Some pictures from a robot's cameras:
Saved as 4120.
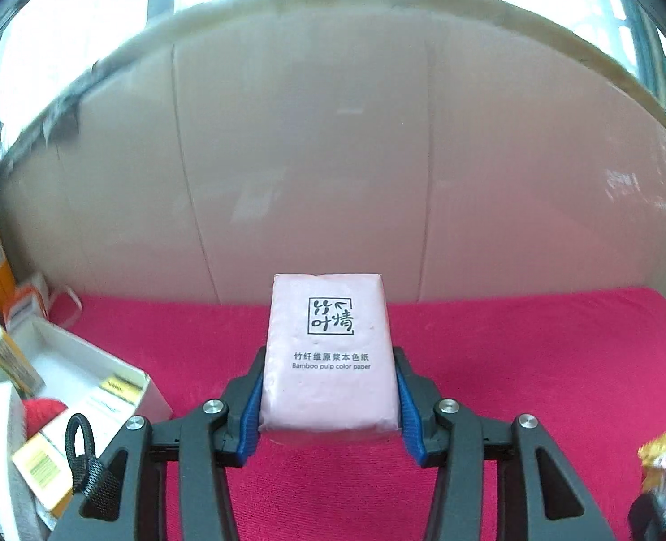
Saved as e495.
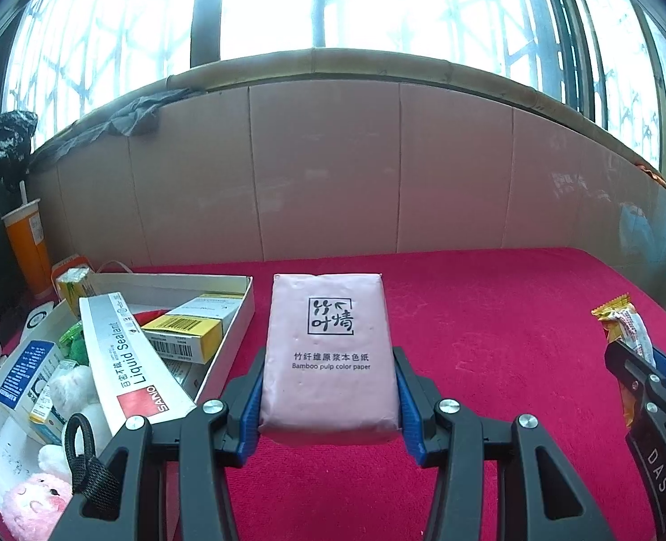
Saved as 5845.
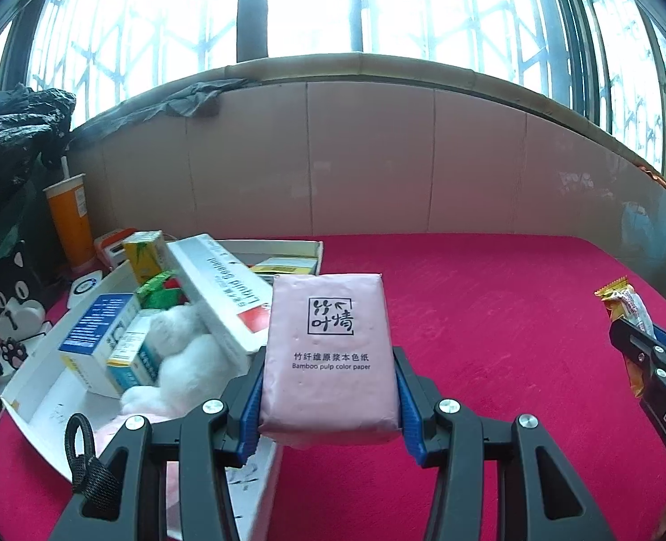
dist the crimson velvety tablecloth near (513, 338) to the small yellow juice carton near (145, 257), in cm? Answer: 38.0cm
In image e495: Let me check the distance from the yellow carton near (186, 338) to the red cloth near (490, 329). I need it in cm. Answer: 25.7cm
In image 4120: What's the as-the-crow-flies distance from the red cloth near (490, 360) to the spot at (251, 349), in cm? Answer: 18.2cm
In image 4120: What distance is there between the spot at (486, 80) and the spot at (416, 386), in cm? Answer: 21.1cm
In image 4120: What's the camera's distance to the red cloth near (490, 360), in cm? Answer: 17.1cm
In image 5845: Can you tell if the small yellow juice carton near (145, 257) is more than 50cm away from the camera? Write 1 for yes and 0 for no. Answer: 0
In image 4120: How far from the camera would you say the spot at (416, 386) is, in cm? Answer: 8.0cm
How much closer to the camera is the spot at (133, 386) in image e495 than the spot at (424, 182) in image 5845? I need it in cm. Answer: 31.4cm
